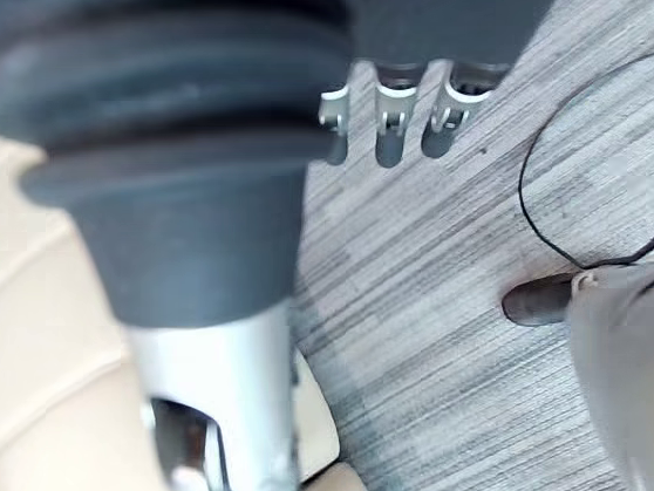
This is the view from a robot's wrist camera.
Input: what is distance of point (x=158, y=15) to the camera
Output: Approx. 3.8 cm
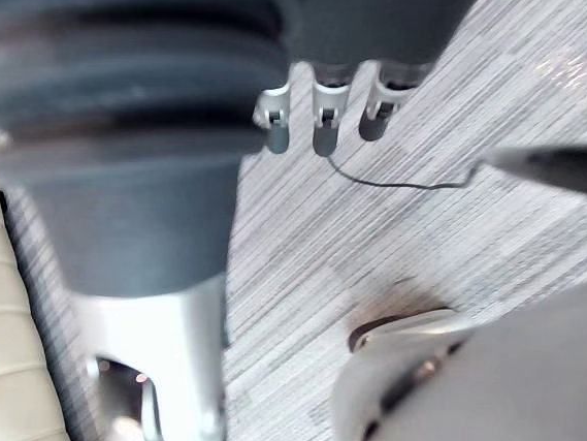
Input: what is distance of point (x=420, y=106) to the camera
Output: Approx. 60.6 cm
